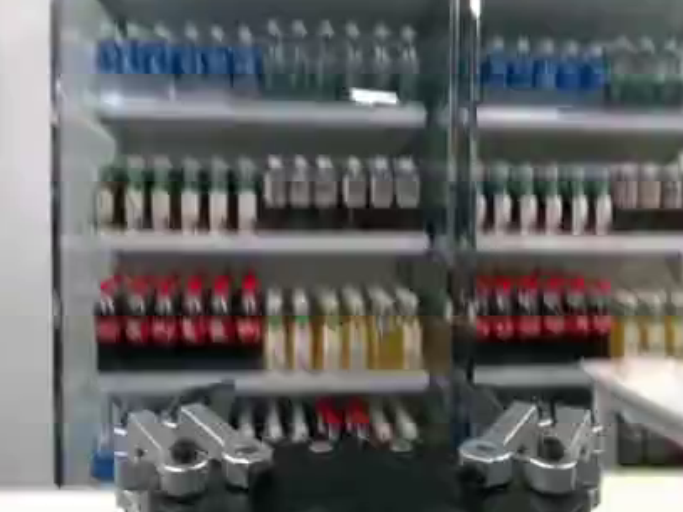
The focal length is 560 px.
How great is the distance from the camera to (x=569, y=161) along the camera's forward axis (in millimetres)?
1866

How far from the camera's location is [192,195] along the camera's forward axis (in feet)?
4.64

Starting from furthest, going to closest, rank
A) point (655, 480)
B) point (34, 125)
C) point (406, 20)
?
point (34, 125)
point (406, 20)
point (655, 480)

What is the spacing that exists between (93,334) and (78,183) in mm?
383

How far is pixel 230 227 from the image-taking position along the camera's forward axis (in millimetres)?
1449

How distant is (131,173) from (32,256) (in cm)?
78.0

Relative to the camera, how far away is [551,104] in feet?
5.32

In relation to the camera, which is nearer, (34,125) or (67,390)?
(67,390)

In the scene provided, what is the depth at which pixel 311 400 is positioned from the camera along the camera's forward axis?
62.93 inches

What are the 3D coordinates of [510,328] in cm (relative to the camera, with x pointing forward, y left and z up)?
(150.8, -45.3, -19.4)

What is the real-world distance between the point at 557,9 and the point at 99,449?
5.660 feet

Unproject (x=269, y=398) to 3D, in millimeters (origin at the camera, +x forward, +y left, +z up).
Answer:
(1633, 215, -422)

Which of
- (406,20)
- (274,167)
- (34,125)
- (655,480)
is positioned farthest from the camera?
(34,125)

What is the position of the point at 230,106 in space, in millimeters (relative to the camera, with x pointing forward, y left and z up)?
(1417, 287, 385)

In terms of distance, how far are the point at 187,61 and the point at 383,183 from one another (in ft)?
2.00

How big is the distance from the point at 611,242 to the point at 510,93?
49.9 cm

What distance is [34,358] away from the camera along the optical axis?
192.2 cm

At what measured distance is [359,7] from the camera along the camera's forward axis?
5.093 feet

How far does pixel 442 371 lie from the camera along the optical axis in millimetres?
1414

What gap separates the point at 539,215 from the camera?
1561 millimetres

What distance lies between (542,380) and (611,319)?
0.27m

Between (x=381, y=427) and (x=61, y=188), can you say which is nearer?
(x=61, y=188)

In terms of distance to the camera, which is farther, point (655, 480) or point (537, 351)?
point (537, 351)
